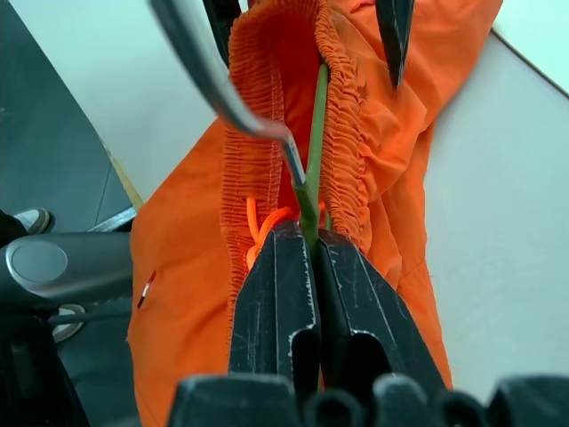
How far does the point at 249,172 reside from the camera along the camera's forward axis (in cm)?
13.0

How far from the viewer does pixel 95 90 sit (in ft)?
1.203

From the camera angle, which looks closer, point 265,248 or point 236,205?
point 265,248

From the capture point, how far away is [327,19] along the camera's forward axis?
0.407 ft

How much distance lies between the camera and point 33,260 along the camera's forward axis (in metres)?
0.383

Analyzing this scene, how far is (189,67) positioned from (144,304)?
0.216 m

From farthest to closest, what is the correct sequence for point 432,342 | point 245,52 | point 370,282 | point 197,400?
point 432,342 > point 245,52 > point 370,282 > point 197,400

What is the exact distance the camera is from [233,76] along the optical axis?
132 millimetres

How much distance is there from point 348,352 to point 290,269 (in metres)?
0.018

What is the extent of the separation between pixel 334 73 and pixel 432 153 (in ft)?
0.741

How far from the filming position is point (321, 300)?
0.069 m

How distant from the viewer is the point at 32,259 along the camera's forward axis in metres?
0.382

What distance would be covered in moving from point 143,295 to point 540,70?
38.5cm

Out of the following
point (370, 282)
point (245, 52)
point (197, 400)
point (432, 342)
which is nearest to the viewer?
point (197, 400)

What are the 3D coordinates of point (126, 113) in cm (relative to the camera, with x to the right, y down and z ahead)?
(-15.6, -10.1, 35.3)

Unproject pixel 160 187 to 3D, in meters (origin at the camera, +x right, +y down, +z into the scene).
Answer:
(-0.095, -0.021, 0.279)

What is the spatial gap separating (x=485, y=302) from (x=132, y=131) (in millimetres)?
349

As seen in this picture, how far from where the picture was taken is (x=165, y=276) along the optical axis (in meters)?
0.251

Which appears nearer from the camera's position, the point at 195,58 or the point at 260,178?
the point at 195,58

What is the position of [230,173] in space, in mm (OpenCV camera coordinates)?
(-19, -15, 134)

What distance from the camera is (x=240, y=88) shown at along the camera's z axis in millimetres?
134

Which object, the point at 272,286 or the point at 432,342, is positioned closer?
the point at 272,286
